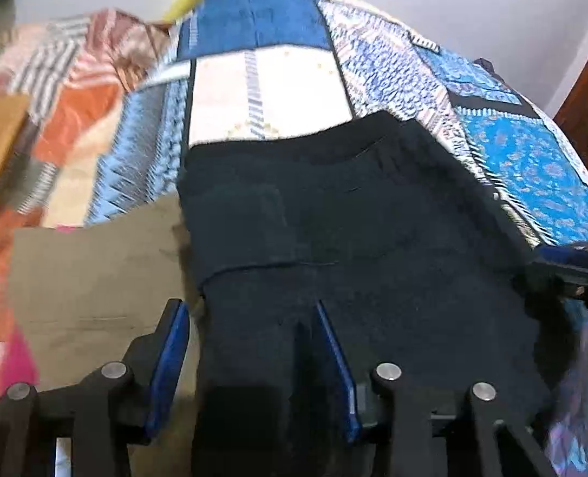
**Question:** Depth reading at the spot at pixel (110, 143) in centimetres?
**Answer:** 29.2

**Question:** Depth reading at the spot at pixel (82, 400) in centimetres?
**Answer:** 5.8

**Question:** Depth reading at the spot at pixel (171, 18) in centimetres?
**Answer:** 95.9

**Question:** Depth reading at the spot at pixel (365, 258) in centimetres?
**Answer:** 16.3

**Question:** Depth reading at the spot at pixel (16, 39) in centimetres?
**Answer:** 41.2

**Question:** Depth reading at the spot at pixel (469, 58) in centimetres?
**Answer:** 136.2

